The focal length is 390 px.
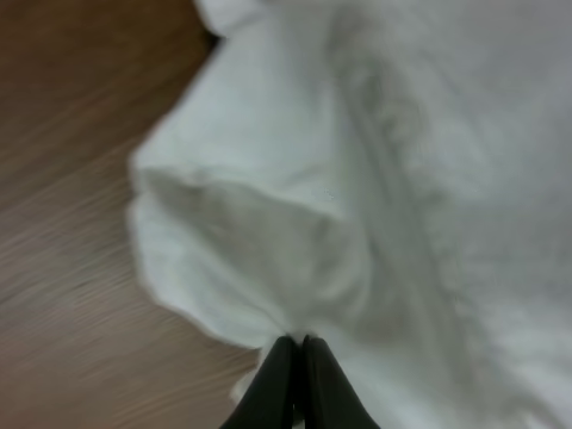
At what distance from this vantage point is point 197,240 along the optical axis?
156 mm

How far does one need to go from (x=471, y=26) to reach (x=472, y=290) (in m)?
0.103

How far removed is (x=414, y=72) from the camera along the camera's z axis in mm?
145

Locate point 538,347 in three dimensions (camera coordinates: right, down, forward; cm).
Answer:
(10.3, 5.4, 15.3)

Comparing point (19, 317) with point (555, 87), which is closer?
point (555, 87)

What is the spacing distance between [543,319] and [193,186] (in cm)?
15.1

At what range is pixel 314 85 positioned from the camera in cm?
14.4

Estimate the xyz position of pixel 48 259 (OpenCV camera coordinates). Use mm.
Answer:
(-109, 21, 180)

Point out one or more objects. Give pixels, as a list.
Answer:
- white cloth (321,292)

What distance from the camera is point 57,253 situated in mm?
179

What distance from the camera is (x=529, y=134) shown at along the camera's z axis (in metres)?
0.146

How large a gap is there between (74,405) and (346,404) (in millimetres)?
180

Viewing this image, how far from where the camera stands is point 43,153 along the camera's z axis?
174 mm

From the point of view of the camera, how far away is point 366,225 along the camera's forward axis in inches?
6.01

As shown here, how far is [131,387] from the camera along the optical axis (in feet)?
0.599

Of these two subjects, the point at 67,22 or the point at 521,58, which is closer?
the point at 521,58

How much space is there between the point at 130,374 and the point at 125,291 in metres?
0.040

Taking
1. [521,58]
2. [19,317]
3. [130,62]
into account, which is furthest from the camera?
[19,317]
